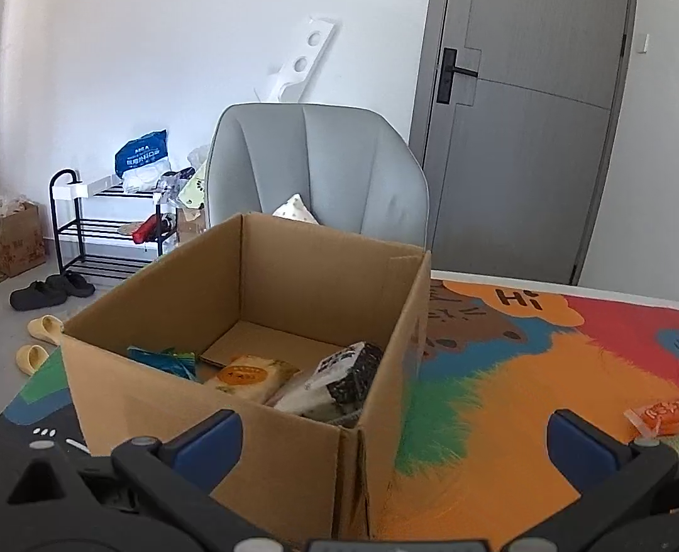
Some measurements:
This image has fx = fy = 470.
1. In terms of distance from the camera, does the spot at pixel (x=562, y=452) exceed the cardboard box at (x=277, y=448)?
no
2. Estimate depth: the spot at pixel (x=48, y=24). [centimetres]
That's 176.2 cm.
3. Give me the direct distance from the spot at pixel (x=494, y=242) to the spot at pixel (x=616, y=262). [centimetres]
Best guess: 55.2 cm.
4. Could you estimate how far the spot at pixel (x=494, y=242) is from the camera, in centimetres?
Around 197.7 cm.
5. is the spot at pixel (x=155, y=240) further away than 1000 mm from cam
yes
